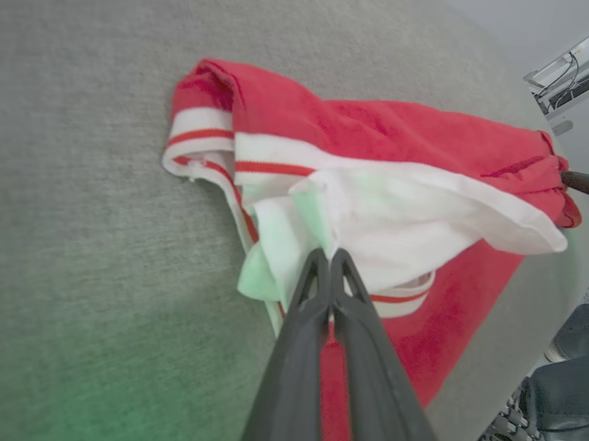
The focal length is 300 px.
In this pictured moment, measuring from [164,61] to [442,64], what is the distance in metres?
0.254

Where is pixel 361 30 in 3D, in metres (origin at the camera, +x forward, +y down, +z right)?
(0.233, -0.153, 0.053)

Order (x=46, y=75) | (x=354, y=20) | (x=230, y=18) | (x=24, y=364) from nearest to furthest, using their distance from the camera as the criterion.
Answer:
(x=24, y=364), (x=46, y=75), (x=230, y=18), (x=354, y=20)

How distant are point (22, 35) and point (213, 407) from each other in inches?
6.58

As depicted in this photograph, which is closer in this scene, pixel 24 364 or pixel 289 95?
pixel 24 364

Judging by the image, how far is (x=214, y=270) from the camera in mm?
127

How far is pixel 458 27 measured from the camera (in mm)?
333

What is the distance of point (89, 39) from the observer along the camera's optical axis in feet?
0.456

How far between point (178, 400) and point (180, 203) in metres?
0.073

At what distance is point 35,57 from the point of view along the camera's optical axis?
0.128 meters

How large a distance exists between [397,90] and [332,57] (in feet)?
0.189

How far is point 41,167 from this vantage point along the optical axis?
115 millimetres

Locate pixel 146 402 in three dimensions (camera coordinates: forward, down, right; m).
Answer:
(0.108, 0.061, -0.049)

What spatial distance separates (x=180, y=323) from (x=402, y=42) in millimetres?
278

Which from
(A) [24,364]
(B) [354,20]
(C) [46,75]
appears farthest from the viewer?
(B) [354,20]

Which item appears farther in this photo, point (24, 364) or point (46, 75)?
point (46, 75)

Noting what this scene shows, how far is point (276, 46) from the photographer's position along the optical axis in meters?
0.184

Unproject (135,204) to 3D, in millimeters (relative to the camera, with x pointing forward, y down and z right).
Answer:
(124, -6, -60)

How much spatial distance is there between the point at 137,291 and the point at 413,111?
200mm

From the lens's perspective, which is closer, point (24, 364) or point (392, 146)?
point (24, 364)

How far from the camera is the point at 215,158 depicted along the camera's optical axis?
0.443ft

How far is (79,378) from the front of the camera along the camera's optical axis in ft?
0.337

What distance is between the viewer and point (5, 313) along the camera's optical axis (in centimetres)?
10.0
